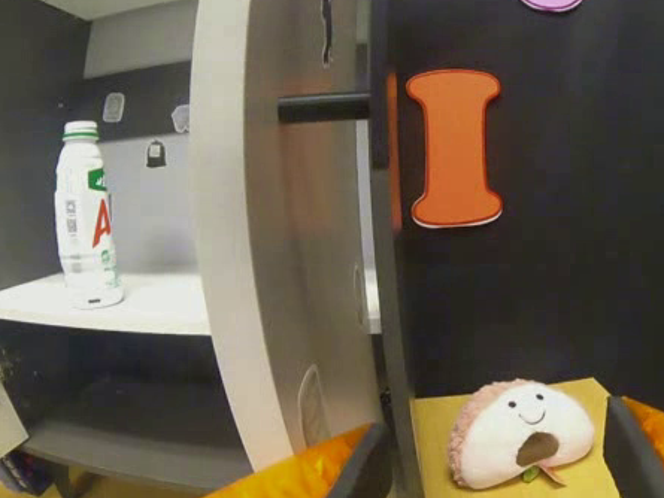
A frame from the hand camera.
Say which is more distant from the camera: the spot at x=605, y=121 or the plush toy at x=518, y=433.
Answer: Of the spot at x=605, y=121 and the plush toy at x=518, y=433, the camera is farther from the spot at x=605, y=121.
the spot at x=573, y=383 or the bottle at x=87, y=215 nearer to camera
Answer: The spot at x=573, y=383 and the bottle at x=87, y=215 differ in depth, and the closer of them is the bottle at x=87, y=215.
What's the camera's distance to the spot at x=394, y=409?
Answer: The depth of the spot at x=394, y=409 is 0.408 m.
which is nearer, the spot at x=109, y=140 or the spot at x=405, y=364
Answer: When the spot at x=109, y=140 and the spot at x=405, y=364 are compared by distance to the camera, the closer is the spot at x=405, y=364.
